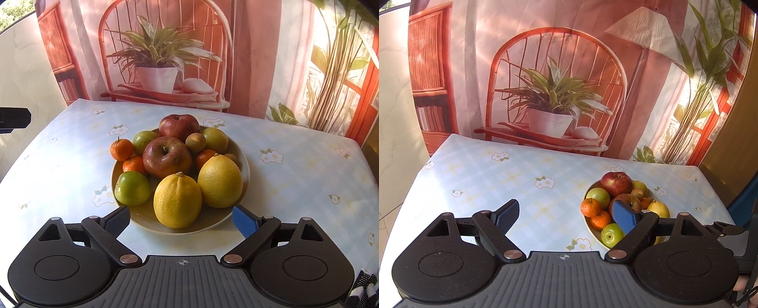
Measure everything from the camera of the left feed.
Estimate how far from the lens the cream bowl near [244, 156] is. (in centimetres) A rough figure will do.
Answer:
25
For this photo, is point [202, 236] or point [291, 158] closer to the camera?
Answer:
point [202, 236]
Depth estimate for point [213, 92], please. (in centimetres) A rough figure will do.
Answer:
46
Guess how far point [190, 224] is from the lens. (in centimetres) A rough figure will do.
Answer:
19
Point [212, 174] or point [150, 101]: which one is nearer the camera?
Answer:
point [212, 174]
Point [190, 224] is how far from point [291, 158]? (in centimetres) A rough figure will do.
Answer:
22
